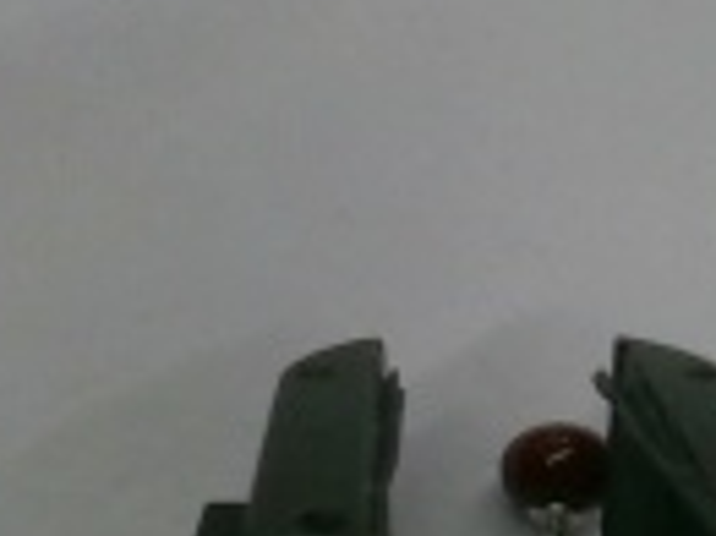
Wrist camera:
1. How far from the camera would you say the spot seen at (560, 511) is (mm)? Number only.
118
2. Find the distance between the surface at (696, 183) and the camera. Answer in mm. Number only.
140
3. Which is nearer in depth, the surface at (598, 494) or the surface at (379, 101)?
surface at (598, 494)
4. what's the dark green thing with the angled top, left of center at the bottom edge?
a gripper finger
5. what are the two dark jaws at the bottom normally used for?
They're used for grasping and holding objects.
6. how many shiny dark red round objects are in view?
There is one.
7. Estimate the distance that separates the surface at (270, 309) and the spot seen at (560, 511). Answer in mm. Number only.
38
